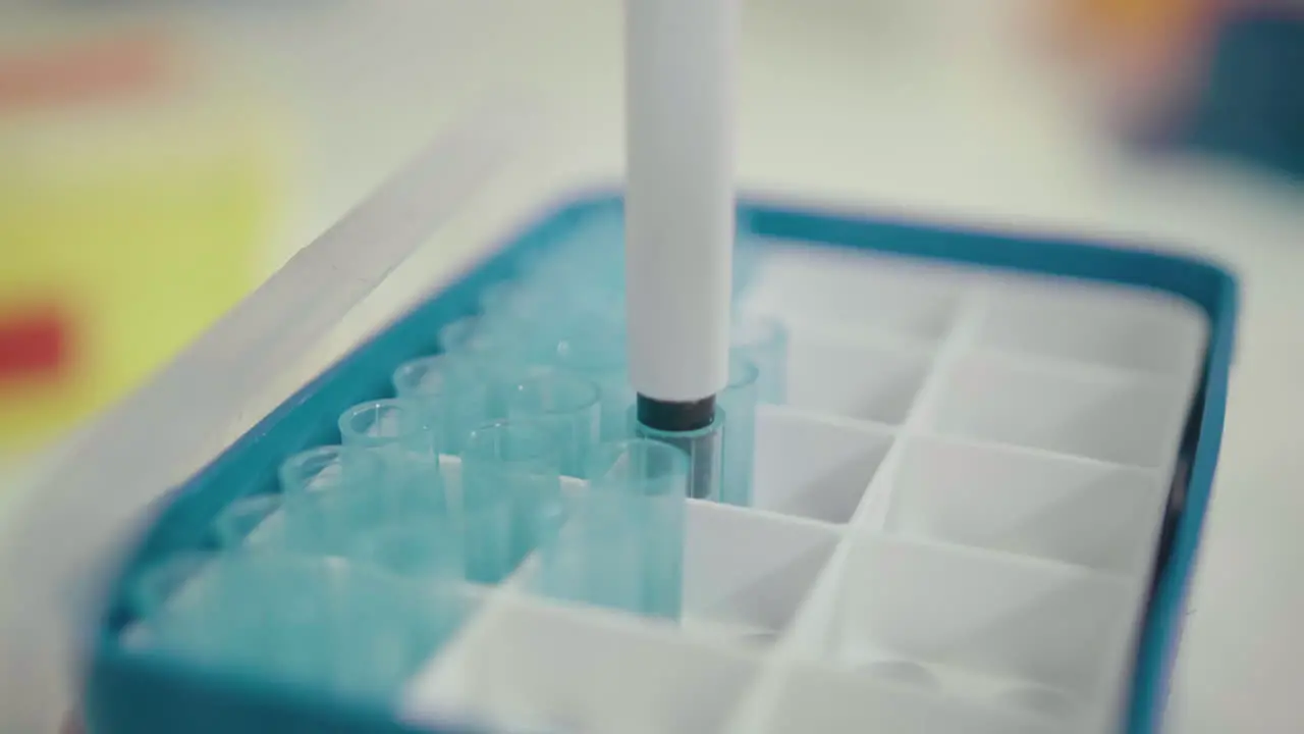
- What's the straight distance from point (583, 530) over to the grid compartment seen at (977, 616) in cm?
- Approximately 2.9 centimeters.
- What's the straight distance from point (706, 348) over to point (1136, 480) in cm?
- Approximately 3.5 centimeters.
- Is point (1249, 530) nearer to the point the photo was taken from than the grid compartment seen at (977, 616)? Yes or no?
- No.
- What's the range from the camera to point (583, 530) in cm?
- Approximately 14.8 centimeters.
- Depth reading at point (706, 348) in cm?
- Approximately 15.3 centimeters.
